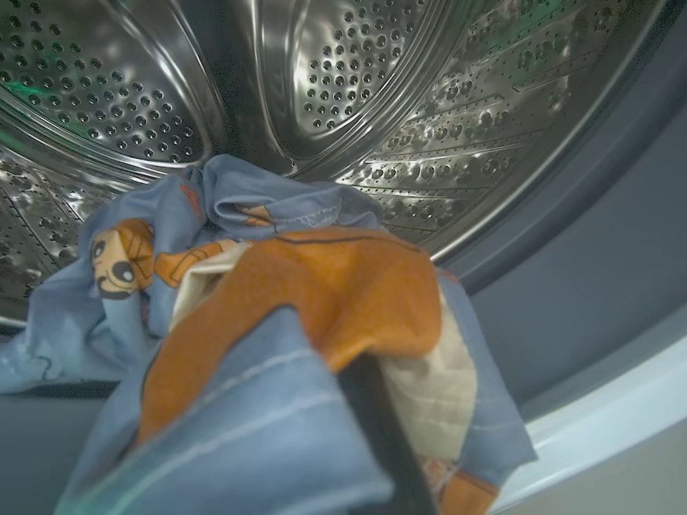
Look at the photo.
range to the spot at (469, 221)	16.2 cm
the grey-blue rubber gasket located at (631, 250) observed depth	11.0 cm
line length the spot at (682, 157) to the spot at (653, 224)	2.1 cm
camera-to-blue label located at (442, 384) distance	blue label not visible
